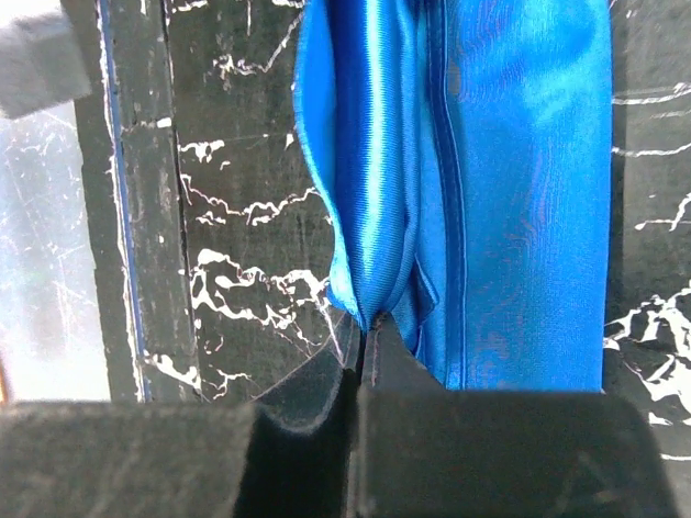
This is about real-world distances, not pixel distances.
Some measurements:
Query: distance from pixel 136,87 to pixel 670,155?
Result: 31.4 cm.
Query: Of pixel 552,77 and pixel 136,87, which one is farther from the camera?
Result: Pixel 136,87.
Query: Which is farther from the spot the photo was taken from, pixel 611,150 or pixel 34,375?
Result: Pixel 34,375.
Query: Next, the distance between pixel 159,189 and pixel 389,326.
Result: 24.8 cm.
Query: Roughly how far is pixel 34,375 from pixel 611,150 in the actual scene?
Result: 57.2 cm.
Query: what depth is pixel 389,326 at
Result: 12.5 cm.
